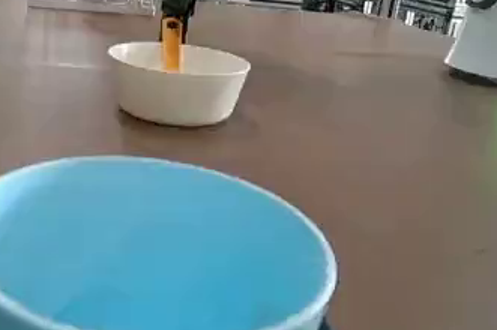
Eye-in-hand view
What tool-frame translation puts the tip on the blue cup located at [143, 297]? Reply in plain English.
=> 0.2 cm left, 0.2 cm up and 0.1 cm forward from the fingertips.
